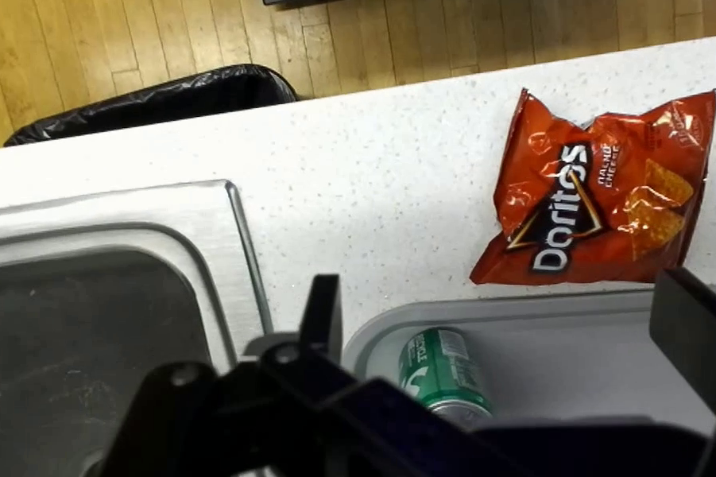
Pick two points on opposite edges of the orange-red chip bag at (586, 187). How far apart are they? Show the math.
True size ≈ 12.6 cm
Endpoints: (496, 187), (703, 187)
Apparent size = 703 - 496 = 207 px
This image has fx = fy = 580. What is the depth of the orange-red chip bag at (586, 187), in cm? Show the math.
Distance from the camera = focal length * true size / apparent size = 580 * 12.6 / 207 = 35.3 cm
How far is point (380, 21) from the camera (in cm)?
114.7
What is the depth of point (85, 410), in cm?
46.4
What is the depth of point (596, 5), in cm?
113.8
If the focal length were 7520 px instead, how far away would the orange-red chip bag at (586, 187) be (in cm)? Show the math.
Distance from the camera = focal length * true size / apparent size = 7520 * 12.6 / 207 = 457.7 cm
